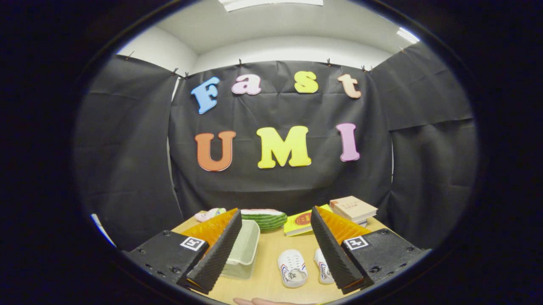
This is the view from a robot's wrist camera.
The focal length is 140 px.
Is the wooden table at (x=272, y=245) nearer the camera than the yellow book at (x=300, y=223) is? True or false?
true

How far does the surface at (x=320, y=134) lie from the point of view of this shot?
approx. 0.920 metres

How far does the yellow book at (x=300, y=223) sit from the wooden table at (x=272, y=245)?
approx. 0.206 metres

Give me the depth of the surface at (x=273, y=199).
approx. 0.897 metres

Depth reading at the surface at (x=266, y=206)?
approx. 0.896 metres

Tell me how far it is between the surface at (x=320, y=134) and the surface at (x=273, y=199).
approx. 0.619 metres

Any idea how far the surface at (x=199, y=134) is from the surface at (x=163, y=144)?
approx. 0.344 metres

How much distance lies between the surface at (x=266, y=206) and the surface at (x=174, y=193), point to point?
approx. 0.794 metres

